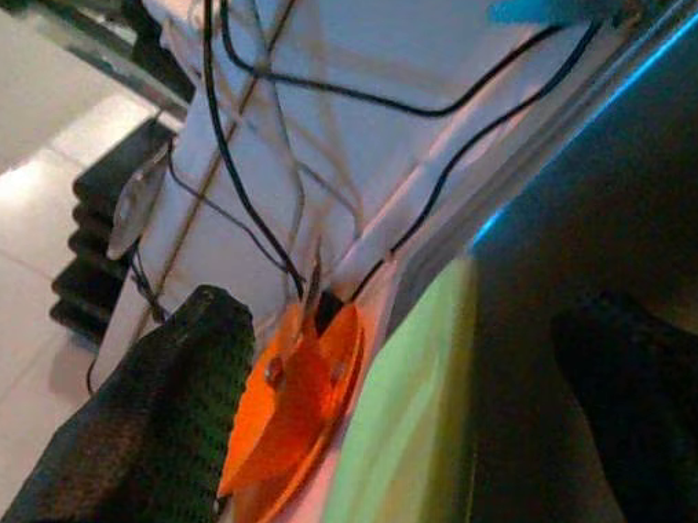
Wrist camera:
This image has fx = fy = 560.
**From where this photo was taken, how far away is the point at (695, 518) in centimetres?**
5.9 centimetres

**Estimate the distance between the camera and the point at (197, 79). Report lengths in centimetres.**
50.8 centimetres

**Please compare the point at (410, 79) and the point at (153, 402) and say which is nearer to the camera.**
the point at (153, 402)

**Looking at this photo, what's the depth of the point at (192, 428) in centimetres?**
7.2 centimetres

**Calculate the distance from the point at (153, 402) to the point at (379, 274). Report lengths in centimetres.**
49.5 centimetres

